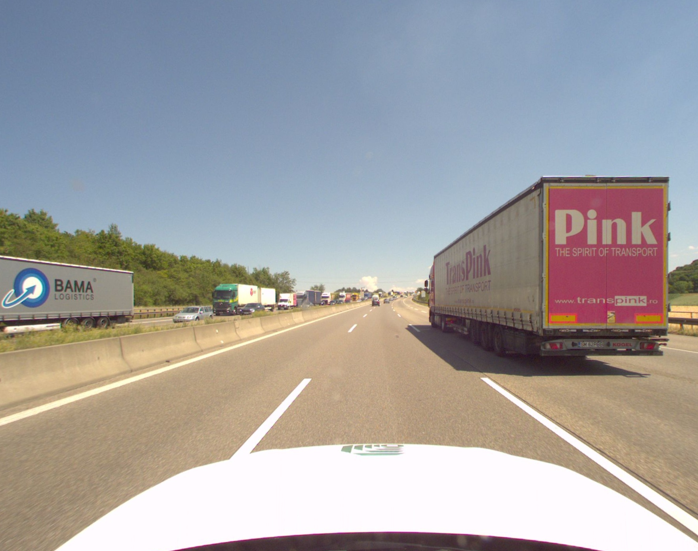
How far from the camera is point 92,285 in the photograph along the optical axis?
25024mm

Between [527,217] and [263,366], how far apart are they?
6941 millimetres

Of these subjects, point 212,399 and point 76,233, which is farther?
point 76,233

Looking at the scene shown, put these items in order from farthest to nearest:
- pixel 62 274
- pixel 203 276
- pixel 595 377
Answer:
pixel 203 276 → pixel 62 274 → pixel 595 377

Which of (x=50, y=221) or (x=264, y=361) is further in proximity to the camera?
(x=50, y=221)

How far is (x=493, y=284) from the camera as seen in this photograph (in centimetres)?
1064

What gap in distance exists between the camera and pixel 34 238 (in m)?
52.1

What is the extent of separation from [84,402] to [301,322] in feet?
71.8

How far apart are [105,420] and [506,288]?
8.64 metres

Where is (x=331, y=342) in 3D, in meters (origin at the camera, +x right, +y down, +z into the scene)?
(-0.60, 2.52, 14.32)

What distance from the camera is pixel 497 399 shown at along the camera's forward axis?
18.8 ft

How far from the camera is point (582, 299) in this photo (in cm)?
603

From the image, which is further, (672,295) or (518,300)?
(518,300)

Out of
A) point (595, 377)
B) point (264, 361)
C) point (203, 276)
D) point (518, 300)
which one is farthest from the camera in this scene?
point (203, 276)

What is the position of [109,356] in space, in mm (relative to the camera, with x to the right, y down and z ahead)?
(-5077, 1743, 8369)

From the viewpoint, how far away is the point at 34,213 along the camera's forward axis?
6429 centimetres

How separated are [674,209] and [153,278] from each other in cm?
6930

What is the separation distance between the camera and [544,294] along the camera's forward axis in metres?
7.42

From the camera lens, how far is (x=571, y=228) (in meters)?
6.62

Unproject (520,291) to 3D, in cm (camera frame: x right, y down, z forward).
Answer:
(400, 39, 870)

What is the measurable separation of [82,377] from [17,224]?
58216 mm

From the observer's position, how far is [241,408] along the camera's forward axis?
557 centimetres

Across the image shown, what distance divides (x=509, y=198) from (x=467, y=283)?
4.78 meters
